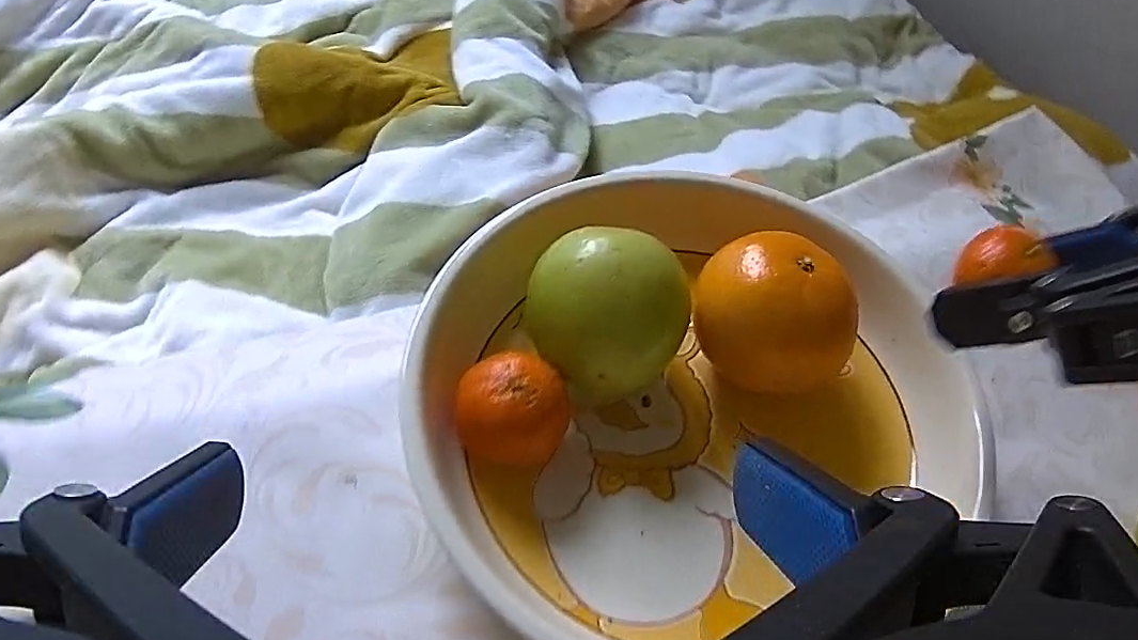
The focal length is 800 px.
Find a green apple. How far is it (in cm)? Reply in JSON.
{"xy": [610, 312], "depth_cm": 23.6}
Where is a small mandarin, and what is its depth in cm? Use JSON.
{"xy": [511, 407], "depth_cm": 22.7}
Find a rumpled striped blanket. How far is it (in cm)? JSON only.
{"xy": [167, 79], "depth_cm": 60.4}
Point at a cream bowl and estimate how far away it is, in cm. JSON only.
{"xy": [963, 378], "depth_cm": 23.9}
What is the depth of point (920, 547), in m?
0.080
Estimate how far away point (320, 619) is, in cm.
21.3
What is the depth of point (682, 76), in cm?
72.5
